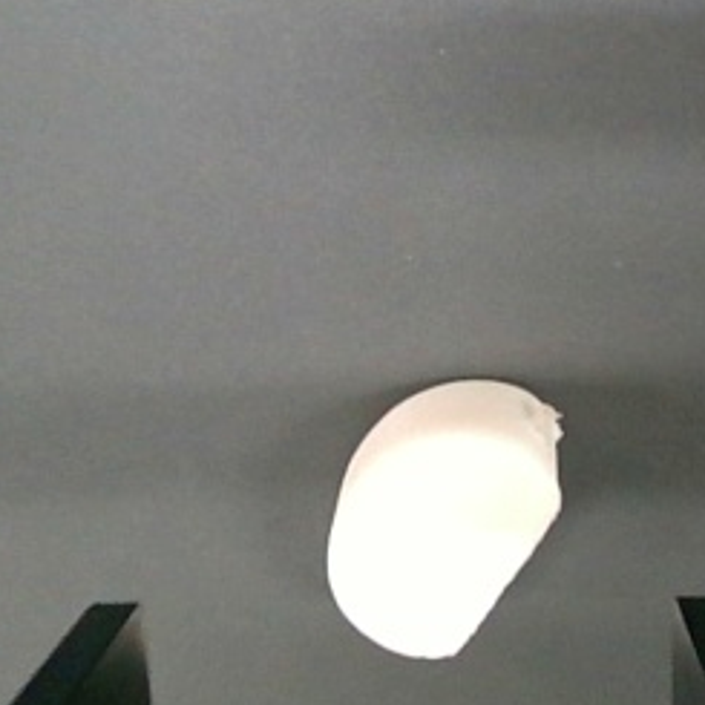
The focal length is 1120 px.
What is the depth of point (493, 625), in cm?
29.8
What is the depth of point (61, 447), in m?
0.282
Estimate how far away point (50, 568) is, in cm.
29.5
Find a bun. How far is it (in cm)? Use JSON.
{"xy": [447, 516], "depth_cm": 24.8}
